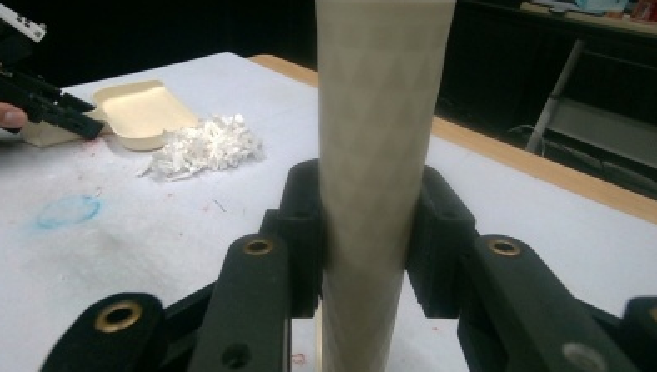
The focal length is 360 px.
Input: At what distance from the camera does the surface at (372, 159) appear?
Output: 7.4 centimeters
Input: What depth does the camera see the surface at (25, 321) at?
Output: 24.1 centimeters
Input: I need to know which is nearer the camera, the surface at (42, 140) or the surface at (10, 226).
Output: the surface at (10, 226)
